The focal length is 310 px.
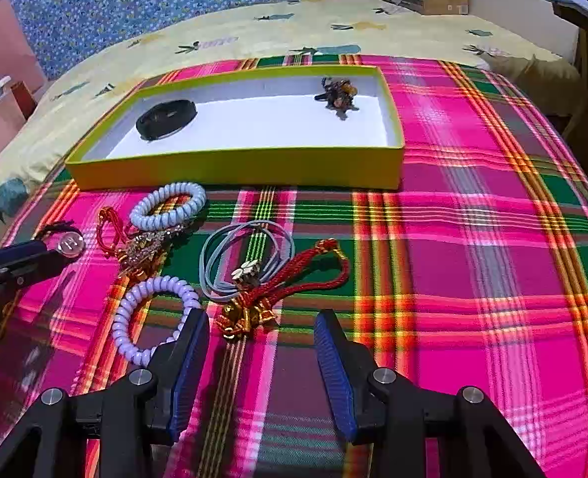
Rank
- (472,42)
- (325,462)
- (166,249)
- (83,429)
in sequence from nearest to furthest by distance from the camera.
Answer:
(83,429) → (325,462) → (166,249) → (472,42)

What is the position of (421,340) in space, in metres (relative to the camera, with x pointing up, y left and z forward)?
(-0.048, -0.062, 0.133)

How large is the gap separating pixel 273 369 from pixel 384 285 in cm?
7.0

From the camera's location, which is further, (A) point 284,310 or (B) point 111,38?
(B) point 111,38

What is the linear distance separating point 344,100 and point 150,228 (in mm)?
193

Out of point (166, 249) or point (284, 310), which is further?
point (166, 249)

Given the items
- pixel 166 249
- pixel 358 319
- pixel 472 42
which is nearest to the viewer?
pixel 358 319

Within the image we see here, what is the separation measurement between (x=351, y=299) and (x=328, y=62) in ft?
1.087

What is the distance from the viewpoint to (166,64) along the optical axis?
70.5 cm

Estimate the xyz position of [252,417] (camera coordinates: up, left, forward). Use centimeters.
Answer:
(-7.8, 1.6, 11.7)

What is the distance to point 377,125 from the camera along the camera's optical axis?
0.248m

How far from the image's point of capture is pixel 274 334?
143mm

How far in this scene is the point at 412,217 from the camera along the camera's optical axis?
181 mm

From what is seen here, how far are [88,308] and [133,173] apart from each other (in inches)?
4.33

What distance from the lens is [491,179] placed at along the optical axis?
0.197 m

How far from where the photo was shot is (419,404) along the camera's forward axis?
0.221 ft

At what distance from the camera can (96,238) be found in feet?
0.638

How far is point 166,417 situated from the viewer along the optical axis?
0.063 metres

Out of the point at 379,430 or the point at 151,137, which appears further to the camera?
the point at 151,137

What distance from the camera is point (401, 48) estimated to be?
607 millimetres

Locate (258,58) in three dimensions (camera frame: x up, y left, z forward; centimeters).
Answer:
(26.6, 4.5, 39.4)

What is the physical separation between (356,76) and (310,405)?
28.5 cm

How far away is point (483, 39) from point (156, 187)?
112.4 cm
